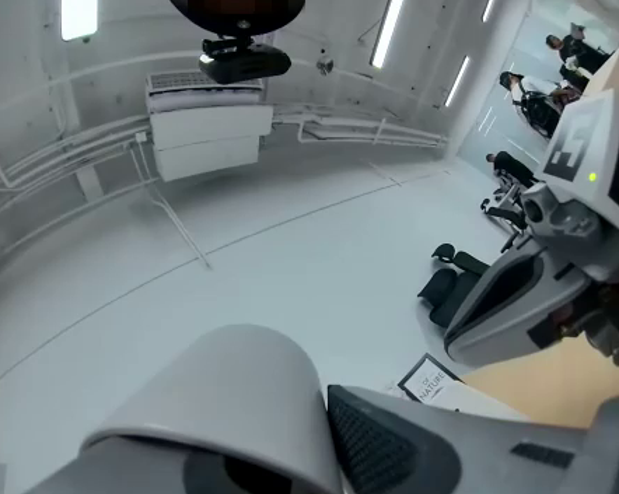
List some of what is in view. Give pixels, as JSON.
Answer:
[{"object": "white cup", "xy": [226, 409]}]

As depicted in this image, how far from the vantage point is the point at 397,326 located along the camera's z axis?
3.717 ft

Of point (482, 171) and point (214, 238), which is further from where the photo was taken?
point (482, 171)

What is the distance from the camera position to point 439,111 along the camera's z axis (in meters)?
4.281

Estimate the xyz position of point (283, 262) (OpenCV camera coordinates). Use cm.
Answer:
(-16.4, 9.5, 132.5)

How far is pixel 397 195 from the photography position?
7.955 feet

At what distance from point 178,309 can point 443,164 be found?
5.532 meters

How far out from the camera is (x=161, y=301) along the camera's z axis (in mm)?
966

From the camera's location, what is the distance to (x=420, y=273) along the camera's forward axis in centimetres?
151.9

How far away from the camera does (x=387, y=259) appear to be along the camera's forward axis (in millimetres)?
1548

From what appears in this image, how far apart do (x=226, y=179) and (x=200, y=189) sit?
0.907ft

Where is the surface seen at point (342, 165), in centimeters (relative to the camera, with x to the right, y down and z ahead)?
(41.9, -105.8, 270.4)

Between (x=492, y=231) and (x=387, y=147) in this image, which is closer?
(x=492, y=231)

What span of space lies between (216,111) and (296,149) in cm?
152.5

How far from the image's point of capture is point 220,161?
5.509 ft

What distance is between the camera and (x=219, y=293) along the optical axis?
107.7 centimetres

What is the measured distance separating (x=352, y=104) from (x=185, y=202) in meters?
3.276

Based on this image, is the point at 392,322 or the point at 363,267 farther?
the point at 363,267
